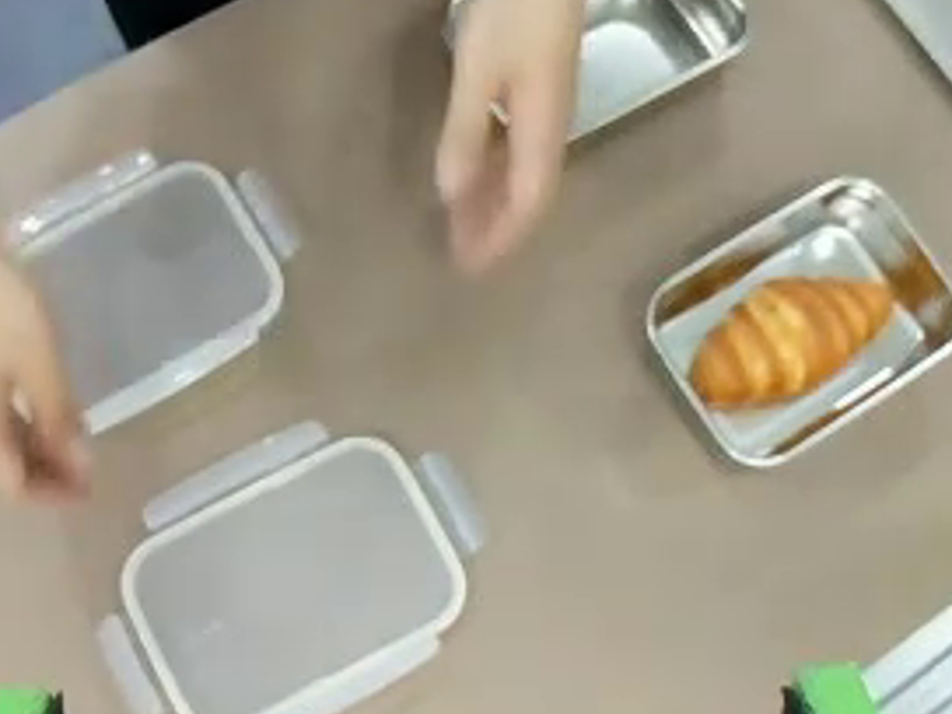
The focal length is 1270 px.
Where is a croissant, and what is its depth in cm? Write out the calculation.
Location: (789, 337)
Edges: (718, 408), (845, 281)
Apparent span = sqrt((845 - 718)^2 + (408 - 281)^2) = 180 px
True span ≈ 11.3 cm
Distance from the camera = focal length * true span / apparent span = 1270 * 11.3 / 180 = 79.7 cm
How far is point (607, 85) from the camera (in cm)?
84.4
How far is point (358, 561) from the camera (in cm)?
74.8
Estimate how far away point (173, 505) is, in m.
0.758
